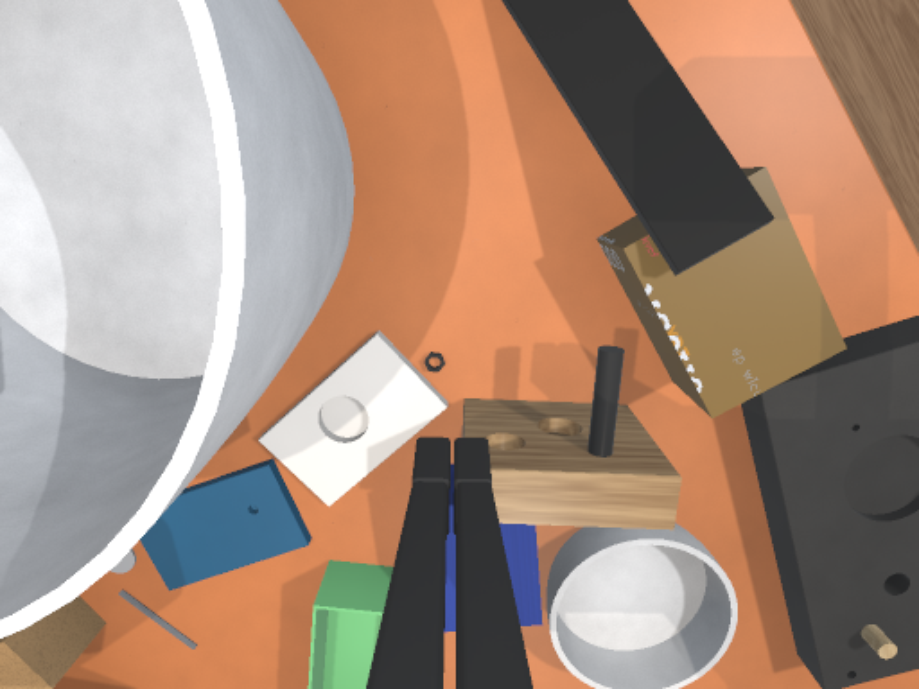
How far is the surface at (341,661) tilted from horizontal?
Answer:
around 0°
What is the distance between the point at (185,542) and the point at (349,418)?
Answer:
around 12.3 centimeters
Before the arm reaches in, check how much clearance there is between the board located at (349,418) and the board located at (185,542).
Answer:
around 0.7 centimeters
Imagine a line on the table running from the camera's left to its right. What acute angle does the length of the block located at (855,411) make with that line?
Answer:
around 71°
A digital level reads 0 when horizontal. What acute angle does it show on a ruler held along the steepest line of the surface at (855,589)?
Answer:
around 0°
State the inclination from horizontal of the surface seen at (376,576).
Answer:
around 90°
